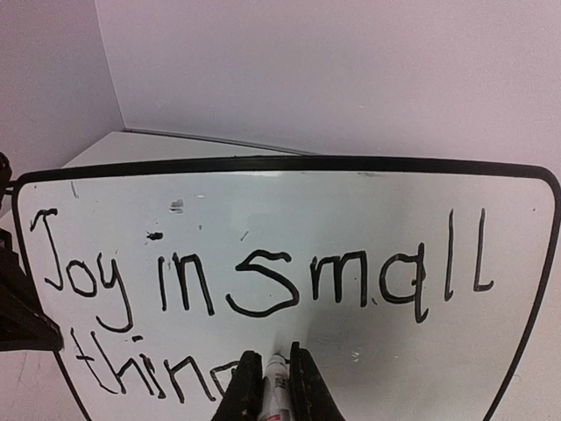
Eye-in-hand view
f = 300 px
[INFO] d_depth(the spot at pixel x=290, y=149, the spot at pixel x=326, y=38) (millimeters): 158
[INFO] the spot at pixel x=489, y=32 z-depth (millimeters): 300
[INFO] depth reading for the spot at pixel x=34, y=232 (millimeters): 132
